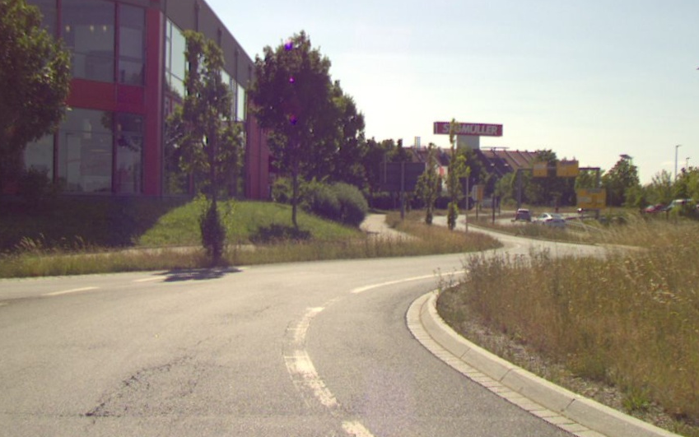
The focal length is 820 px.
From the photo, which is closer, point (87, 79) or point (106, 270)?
point (106, 270)

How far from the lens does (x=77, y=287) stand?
15475 mm

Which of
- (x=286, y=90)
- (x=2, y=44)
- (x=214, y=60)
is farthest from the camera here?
(x=286, y=90)

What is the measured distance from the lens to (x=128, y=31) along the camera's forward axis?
35376 mm

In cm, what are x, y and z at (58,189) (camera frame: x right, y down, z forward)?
(-1059, -102, 2915)

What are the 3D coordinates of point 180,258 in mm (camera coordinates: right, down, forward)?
(-4521, 1039, 21659)

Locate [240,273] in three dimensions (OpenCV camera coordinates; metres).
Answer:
(-2.56, 1.24, 19.00)

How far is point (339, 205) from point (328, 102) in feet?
35.6

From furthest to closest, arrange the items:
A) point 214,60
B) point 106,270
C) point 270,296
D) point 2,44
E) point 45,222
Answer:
point 45,222
point 2,44
point 214,60
point 106,270
point 270,296

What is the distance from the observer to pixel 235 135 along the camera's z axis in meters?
21.7

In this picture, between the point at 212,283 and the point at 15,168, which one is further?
the point at 15,168

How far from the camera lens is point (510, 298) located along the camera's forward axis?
1041 cm

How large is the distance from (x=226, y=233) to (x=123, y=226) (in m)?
7.15

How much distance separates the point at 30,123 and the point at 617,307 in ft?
61.3

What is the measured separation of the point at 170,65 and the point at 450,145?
15.5 meters

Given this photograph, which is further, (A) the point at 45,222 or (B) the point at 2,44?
(A) the point at 45,222

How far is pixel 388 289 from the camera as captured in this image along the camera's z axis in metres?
14.5

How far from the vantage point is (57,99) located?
23.8 metres

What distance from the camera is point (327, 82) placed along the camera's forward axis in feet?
111

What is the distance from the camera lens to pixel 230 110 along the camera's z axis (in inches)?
879

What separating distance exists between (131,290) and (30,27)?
12.7 meters

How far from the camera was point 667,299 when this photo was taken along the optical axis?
951 centimetres

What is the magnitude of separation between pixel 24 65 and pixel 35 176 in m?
5.52
